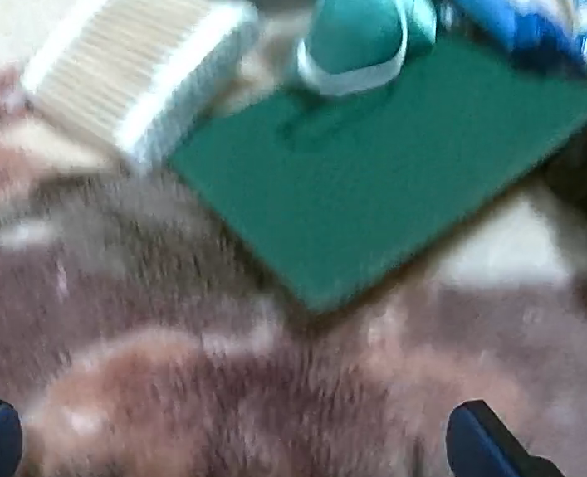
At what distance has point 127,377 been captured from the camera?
0.416 feet

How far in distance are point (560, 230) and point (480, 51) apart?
0.08 m

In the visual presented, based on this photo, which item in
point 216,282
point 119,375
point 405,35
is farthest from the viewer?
point 405,35

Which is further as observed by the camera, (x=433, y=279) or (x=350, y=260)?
(x=433, y=279)

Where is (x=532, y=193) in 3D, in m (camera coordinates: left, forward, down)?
(-0.094, 0.185, -0.018)

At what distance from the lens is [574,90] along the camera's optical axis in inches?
7.03

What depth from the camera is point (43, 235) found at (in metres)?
0.15

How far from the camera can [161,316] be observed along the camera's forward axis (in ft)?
0.46

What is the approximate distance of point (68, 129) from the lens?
181 millimetres

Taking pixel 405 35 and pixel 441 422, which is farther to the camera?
pixel 405 35

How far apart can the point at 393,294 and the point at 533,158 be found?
66 mm

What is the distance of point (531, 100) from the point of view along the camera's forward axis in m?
0.18

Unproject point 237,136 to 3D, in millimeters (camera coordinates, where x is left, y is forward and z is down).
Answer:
(20, 181, -37)

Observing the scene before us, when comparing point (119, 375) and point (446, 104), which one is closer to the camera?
point (119, 375)

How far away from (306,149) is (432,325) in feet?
0.23

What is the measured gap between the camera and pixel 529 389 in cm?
14.8

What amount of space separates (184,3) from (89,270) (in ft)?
0.36

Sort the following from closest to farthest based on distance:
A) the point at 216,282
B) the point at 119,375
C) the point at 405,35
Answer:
the point at 119,375, the point at 216,282, the point at 405,35

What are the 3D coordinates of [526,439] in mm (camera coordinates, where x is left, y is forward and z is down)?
(-72, 136, 59)

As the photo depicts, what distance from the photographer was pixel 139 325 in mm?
136

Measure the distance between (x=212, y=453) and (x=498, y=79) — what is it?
17.0 cm

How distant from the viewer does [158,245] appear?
154 mm

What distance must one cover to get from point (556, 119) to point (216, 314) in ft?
0.46
